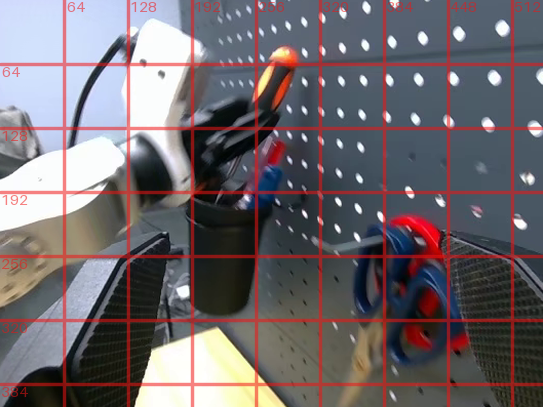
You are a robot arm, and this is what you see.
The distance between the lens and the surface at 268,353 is 55.7 cm.
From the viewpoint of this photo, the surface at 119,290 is 7.4 cm away.
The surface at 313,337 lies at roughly 44.8 cm from the camera.
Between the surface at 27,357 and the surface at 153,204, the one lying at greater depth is the surface at 153,204.
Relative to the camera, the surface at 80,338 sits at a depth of 6.3 cm.
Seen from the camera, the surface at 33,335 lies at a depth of 6.3 cm.
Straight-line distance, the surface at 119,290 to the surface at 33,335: 1.6 cm.
